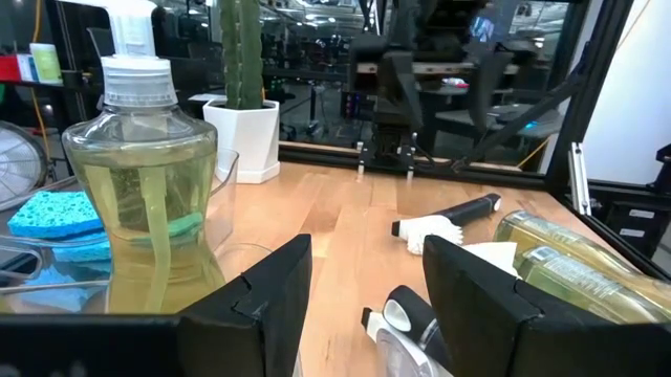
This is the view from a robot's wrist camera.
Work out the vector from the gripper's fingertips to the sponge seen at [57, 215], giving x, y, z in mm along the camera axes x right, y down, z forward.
[-272, 3, 203]
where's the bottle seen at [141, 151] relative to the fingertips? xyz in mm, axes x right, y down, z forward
[-94, -36, 34]
